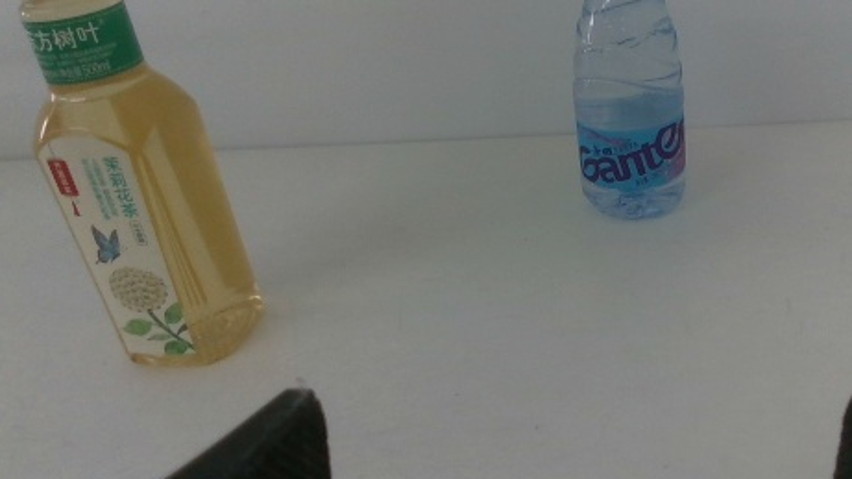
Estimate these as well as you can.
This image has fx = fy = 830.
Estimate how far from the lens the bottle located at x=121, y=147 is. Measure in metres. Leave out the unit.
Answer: 0.358
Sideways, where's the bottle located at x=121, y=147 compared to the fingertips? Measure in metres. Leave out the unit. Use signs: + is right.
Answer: -0.185
